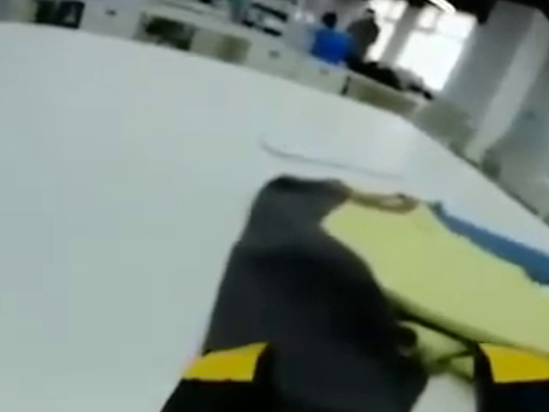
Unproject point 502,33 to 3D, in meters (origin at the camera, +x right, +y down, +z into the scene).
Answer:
(2.755, -2.272, 3.323)

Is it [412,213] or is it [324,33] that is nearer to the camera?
[412,213]

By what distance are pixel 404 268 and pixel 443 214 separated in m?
0.213

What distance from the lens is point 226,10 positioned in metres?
4.958

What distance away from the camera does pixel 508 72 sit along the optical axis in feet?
10.633

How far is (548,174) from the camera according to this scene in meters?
3.473

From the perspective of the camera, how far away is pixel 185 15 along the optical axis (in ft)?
6.994

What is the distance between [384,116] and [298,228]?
93.1 centimetres

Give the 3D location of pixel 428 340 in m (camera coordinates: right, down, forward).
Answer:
(0.098, 0.092, 0.202)

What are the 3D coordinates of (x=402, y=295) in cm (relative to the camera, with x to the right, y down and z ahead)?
(9.0, 6.5, 23.1)

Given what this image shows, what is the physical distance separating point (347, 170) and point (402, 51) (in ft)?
18.856

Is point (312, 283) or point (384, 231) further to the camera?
point (384, 231)

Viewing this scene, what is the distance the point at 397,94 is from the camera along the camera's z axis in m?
2.608

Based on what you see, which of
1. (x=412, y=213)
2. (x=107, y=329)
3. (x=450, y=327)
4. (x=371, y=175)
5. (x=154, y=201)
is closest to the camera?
(x=107, y=329)

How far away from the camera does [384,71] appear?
2.635m

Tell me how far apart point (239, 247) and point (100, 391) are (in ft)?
0.508

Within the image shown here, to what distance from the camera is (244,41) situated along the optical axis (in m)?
2.229

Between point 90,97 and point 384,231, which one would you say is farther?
point 90,97

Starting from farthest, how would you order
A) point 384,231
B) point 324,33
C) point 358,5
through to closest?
point 358,5 → point 324,33 → point 384,231

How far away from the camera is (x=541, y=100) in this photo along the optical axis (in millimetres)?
3608

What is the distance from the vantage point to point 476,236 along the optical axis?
0.439m

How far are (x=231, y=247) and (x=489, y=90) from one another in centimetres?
434.9

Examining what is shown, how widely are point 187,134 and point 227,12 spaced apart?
5486 millimetres
